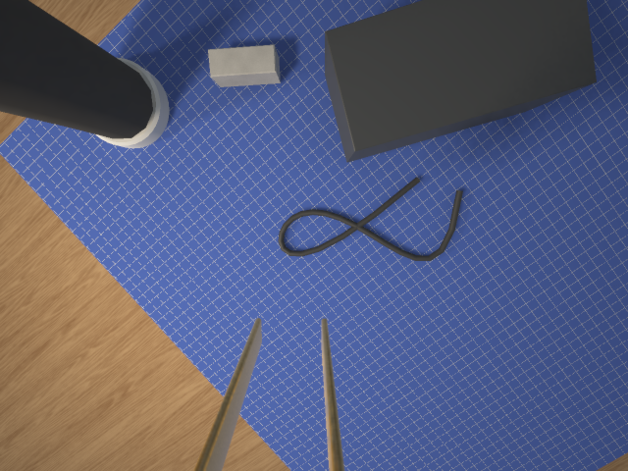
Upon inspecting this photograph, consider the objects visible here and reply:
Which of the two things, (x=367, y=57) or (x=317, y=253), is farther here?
(x=317, y=253)

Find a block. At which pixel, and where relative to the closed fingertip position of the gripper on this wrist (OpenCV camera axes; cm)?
(244, 66), offset (-5.8, -22.0, 12.8)

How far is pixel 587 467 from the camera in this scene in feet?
1.170

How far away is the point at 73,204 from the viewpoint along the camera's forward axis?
32.9 centimetres

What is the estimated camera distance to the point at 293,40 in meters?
0.294

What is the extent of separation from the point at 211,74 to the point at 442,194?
0.279 metres

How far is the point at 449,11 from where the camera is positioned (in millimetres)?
213

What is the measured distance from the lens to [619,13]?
27.9cm

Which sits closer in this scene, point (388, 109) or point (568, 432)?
point (388, 109)

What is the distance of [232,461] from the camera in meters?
1.238

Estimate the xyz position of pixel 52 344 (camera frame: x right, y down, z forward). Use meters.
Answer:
(-1.141, 0.477, 1.183)

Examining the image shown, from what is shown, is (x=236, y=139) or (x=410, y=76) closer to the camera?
(x=410, y=76)

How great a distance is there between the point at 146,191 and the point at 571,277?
1.687 ft

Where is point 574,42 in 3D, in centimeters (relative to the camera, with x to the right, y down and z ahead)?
(20.5, -15.2, 21.3)

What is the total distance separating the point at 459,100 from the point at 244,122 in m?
0.216

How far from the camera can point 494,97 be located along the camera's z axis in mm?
221

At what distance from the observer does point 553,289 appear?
0.324 metres

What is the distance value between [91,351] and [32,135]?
4.072 feet

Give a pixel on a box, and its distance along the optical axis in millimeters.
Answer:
(451, 68), 219 millimeters
